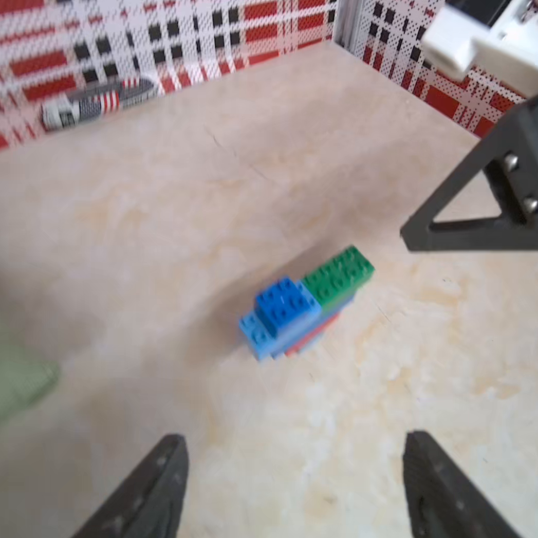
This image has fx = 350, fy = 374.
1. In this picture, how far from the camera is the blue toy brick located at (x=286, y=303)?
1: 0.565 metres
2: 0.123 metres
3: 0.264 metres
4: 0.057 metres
3: 0.264 metres
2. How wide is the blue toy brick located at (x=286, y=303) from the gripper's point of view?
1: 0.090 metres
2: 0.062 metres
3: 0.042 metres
3: 0.042 metres
